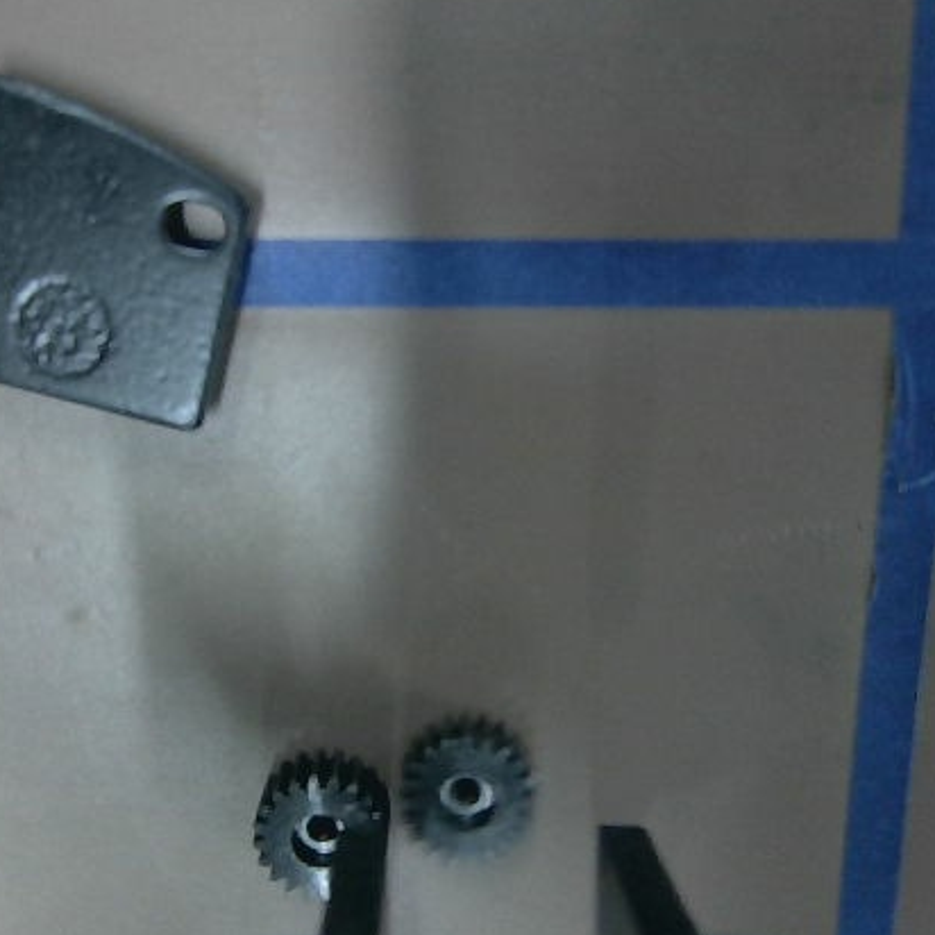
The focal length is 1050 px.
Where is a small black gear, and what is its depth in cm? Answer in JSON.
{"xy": [466, 770], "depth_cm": 17.2}
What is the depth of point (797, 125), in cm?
15.5
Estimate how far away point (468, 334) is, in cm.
16.1
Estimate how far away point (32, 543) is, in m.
0.168
